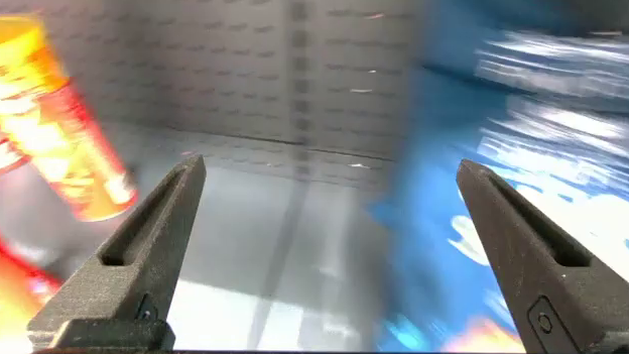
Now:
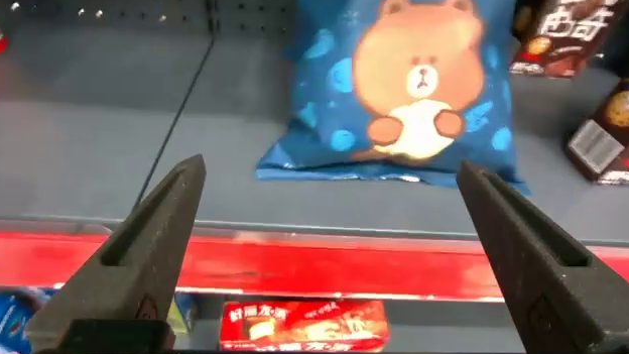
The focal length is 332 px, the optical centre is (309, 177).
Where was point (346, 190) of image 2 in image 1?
out of view
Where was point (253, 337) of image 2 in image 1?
out of view
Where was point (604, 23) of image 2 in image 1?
out of view
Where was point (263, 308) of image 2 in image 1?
out of view
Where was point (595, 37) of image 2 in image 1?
out of view
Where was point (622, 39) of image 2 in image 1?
out of view
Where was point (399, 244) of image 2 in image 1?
out of view
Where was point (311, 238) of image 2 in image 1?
out of view
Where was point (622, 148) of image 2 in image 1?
out of view
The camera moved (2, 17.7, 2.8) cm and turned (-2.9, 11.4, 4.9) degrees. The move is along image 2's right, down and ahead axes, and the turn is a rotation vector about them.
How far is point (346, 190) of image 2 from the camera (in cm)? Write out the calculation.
Match in image 1: out of view, so can't triangulate
Depth by eye ≈ 25.0 cm
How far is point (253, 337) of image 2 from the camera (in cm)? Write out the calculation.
Match in image 1: out of view, so can't triangulate
Depth by eye ≈ 47.7 cm
